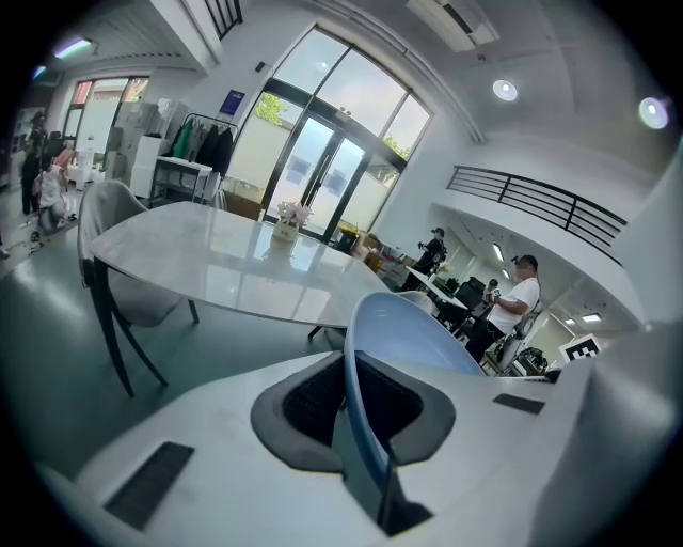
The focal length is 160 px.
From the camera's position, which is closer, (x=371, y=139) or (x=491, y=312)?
(x=491, y=312)

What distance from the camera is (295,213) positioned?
696 mm

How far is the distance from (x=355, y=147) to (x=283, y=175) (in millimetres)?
1637

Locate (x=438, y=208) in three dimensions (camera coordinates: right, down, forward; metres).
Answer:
(2.676, -1.849, 4.046)

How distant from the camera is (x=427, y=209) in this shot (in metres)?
3.946

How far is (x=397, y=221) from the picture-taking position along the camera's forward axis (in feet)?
12.674

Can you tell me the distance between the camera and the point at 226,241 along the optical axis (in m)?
0.477

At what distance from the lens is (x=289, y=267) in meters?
0.548

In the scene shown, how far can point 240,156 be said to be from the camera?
2.312 metres

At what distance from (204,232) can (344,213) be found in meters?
3.450

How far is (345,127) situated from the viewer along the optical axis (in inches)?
101.87

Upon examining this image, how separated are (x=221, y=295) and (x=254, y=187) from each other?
330.5 centimetres

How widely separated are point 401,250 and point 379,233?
91.6 cm

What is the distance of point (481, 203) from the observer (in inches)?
108.10

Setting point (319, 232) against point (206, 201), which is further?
point (319, 232)

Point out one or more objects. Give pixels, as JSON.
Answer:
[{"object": "plate", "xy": [411, 332]}]

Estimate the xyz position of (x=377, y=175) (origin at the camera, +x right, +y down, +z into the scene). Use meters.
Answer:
(0.782, -2.314, 3.431)

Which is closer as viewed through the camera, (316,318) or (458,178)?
(316,318)
